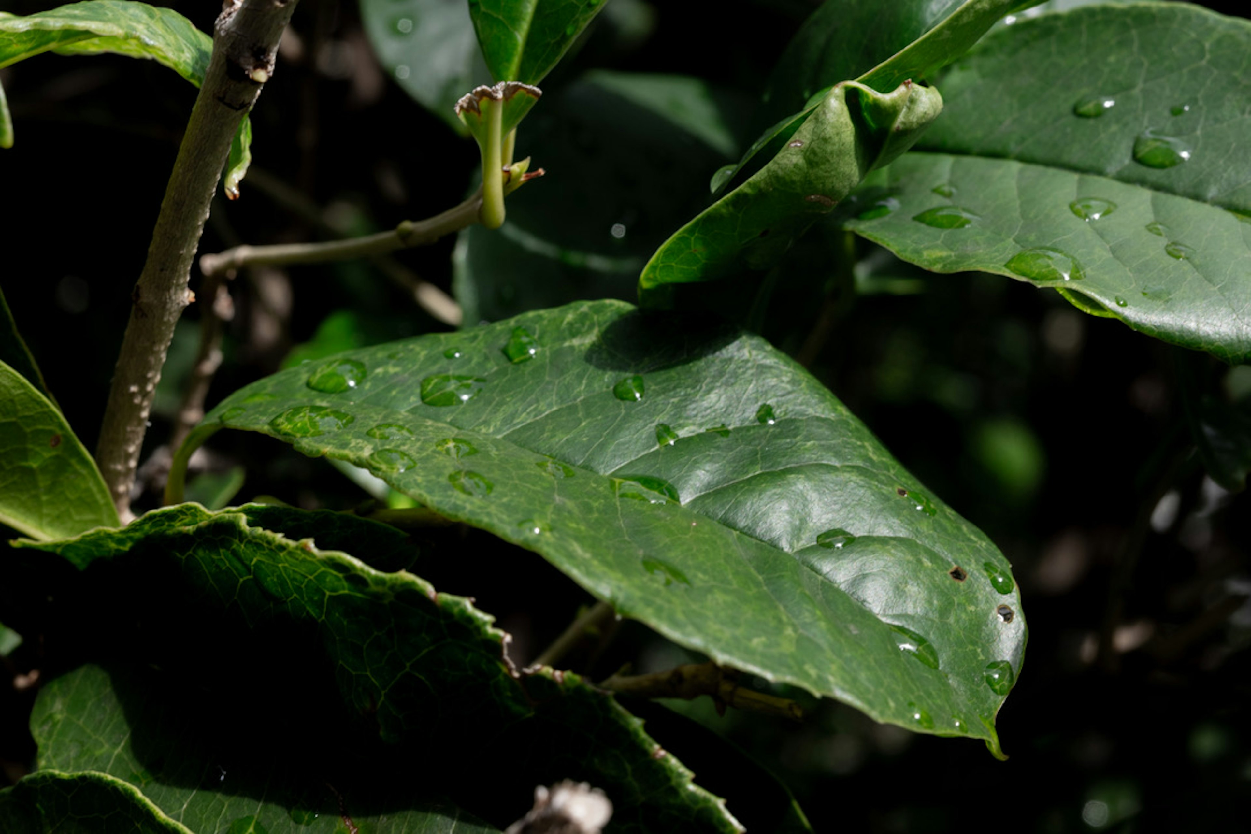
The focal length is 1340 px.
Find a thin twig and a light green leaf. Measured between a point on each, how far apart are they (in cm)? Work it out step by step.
Thin twig: pixel (704, 685), depth ~ 14.4 cm
Light green leaf: pixel (678, 495), depth ~ 13.5 cm
Difference in the image plane ~ 2.1 cm
Depth difference = 14.4 - 13.5 = 0.9 cm
Straight-line distance = sqrt(difference in the image plane**2 + depth difference**2) = sqrt(2.1**2 + 0.9**2) = 2.3 cm
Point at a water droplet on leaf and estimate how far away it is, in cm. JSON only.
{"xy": [1045, 265], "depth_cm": 13.9}
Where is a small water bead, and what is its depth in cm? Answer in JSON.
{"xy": [310, 422], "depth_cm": 13.8}
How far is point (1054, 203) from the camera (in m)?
0.15
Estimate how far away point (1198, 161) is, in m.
0.15
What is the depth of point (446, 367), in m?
0.15
